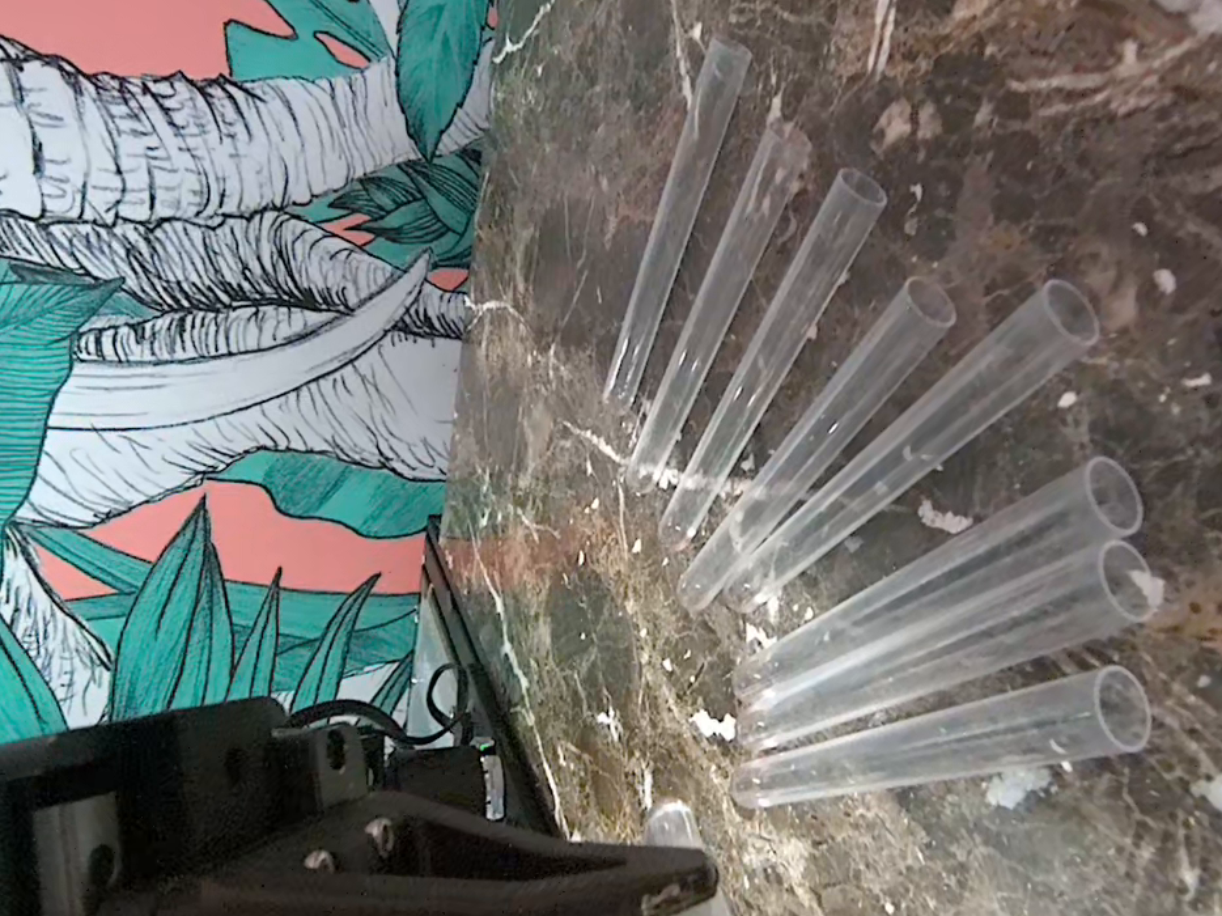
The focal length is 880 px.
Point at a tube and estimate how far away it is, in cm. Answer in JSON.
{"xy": [721, 70], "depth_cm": 31.6}
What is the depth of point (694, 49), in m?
0.353
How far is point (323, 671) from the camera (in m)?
0.787
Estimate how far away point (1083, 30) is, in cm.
18.8
